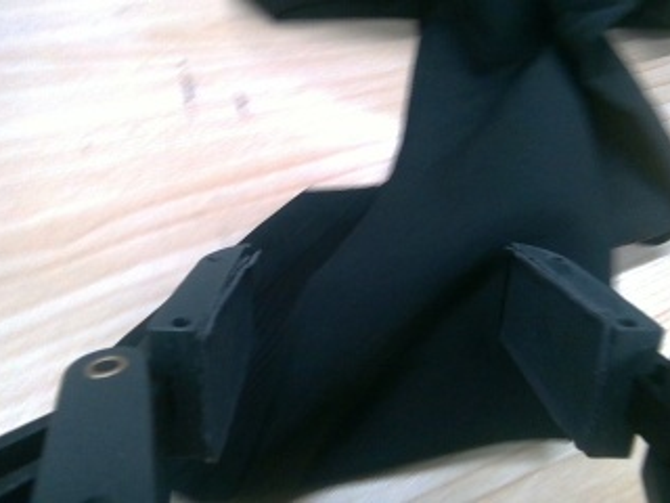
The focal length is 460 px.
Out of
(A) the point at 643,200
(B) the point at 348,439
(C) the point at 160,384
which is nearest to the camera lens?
(C) the point at 160,384

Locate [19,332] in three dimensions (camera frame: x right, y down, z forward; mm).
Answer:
(-94, 24, 133)

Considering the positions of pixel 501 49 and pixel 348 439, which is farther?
pixel 501 49

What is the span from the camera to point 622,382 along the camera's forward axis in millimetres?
70

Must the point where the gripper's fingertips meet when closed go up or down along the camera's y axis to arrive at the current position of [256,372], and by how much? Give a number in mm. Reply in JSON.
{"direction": "down", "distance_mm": 20}

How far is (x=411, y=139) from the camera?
0.18 meters

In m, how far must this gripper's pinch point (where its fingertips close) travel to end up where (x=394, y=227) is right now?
0.03

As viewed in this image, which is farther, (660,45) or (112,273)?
(660,45)

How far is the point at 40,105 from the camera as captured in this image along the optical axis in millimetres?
188

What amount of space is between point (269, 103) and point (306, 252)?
0.286 feet

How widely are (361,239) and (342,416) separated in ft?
0.16

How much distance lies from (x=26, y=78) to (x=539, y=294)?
0.22m

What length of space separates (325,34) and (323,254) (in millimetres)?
139

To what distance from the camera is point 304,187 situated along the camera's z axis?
6.60 inches

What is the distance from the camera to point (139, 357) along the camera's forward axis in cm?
6.7

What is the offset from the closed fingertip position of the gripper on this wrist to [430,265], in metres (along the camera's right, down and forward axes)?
(0.017, -0.004, 0.010)

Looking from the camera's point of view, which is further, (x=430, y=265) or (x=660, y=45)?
(x=660, y=45)

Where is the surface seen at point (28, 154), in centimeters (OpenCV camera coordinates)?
(-11.8, -3.7, 17.3)

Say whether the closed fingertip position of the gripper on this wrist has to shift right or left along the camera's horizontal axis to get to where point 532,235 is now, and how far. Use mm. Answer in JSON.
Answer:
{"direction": "right", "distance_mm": 46}

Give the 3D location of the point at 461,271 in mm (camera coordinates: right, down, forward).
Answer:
(34, 5, 122)

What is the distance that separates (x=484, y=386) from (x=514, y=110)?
11.3 centimetres

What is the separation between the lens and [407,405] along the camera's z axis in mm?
106

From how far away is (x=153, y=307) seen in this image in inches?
5.48

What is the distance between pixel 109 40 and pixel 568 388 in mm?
237

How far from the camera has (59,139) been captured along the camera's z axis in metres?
0.18

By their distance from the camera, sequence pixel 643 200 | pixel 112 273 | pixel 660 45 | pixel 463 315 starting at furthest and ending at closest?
pixel 660 45 → pixel 643 200 → pixel 112 273 → pixel 463 315

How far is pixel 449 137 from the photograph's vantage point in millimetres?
176
